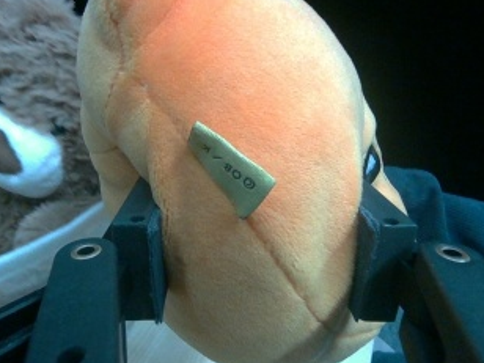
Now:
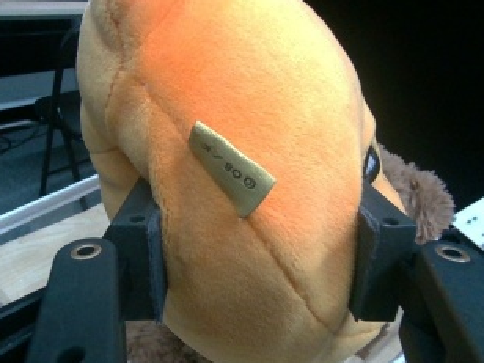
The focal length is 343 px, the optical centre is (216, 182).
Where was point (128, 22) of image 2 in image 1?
moved
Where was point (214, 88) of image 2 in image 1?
moved
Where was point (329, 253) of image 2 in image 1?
moved
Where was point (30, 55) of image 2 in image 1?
out of view
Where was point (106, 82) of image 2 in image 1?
moved
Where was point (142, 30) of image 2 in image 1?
moved
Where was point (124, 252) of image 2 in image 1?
on the gripper
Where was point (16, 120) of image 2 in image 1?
out of view
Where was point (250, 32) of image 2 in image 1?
moved
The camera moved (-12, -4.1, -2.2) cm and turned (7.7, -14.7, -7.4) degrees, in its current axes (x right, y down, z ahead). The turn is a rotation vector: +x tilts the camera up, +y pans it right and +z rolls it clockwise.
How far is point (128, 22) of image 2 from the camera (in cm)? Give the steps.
Same point in image 1: it moved, so can't triangulate
Depth by eye ≈ 7.7 cm
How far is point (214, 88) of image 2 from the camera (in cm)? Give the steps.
Same point in image 1: it moved, so can't triangulate
Depth by eye ≈ 7.6 cm
